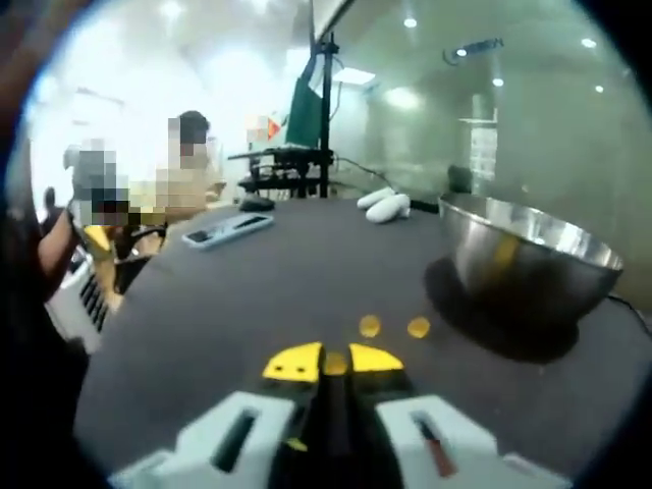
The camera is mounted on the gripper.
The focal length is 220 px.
range to pixel (292,304) ... 18 cm
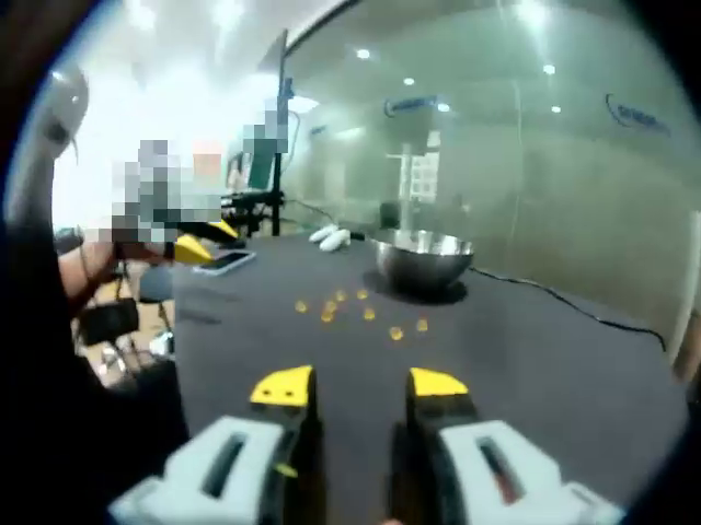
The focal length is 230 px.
range to the bowl at pixel (422,260) ... 32 cm
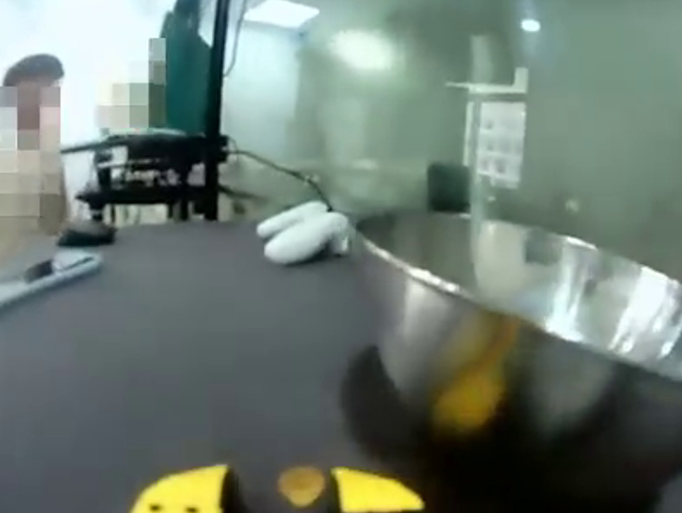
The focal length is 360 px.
range to the small orange QQ candy at pixel (303,486) ... 12 cm
